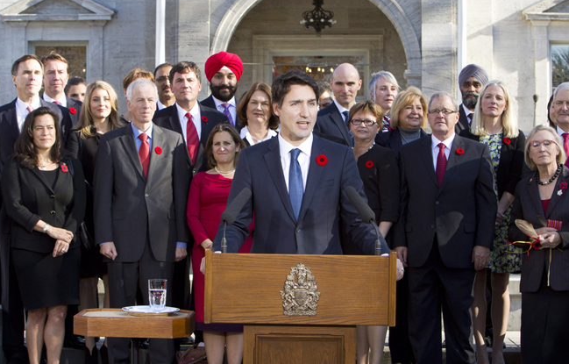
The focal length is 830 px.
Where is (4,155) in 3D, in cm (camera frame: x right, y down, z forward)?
(-222, -21, 660)

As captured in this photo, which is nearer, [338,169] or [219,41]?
[338,169]

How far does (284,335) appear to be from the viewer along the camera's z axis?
150 inches

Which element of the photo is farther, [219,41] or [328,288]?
[219,41]

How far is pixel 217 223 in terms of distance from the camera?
5.99 meters

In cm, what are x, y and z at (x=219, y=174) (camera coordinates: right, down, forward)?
(-48, -6, 614)

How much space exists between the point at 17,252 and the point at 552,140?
391cm

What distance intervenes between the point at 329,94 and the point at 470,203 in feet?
12.7

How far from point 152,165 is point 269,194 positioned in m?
1.84

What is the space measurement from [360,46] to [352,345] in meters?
13.4

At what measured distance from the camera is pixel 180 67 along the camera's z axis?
22.1 ft

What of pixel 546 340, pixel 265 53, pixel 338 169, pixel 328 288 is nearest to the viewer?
pixel 328 288

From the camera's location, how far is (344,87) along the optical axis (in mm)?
6795

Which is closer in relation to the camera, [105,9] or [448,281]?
[448,281]

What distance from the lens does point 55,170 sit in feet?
20.1

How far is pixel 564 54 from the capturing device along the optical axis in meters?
15.5

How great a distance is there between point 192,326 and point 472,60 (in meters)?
11.4

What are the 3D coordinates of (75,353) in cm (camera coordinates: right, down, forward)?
(-167, 138, 674)

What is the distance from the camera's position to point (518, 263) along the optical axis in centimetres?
623

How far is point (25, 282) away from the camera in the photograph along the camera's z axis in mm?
5987

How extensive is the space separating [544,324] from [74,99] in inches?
184

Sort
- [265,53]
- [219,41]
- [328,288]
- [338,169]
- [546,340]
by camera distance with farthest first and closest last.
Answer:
[265,53] → [219,41] → [546,340] → [338,169] → [328,288]

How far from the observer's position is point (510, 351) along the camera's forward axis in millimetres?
6634
